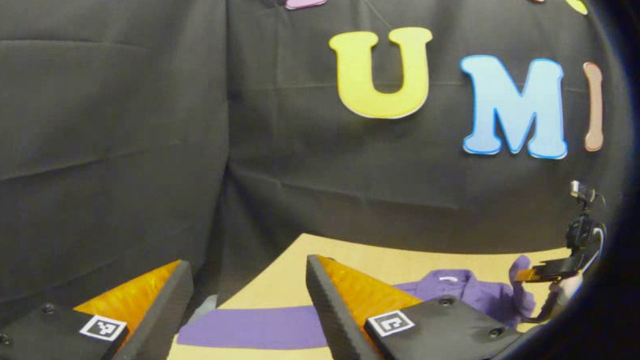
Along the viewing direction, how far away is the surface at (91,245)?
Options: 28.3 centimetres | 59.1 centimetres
59.1 centimetres
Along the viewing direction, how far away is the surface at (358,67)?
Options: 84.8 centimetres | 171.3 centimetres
84.8 centimetres
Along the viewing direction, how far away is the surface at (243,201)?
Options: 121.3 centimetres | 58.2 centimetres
121.3 centimetres
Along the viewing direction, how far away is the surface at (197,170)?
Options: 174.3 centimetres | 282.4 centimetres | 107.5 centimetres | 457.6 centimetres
107.5 centimetres
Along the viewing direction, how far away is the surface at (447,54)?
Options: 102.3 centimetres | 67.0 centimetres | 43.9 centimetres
67.0 centimetres
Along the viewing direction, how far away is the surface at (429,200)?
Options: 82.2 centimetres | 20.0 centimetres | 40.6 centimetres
82.2 centimetres
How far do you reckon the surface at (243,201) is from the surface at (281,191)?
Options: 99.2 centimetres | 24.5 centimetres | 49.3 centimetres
24.5 centimetres
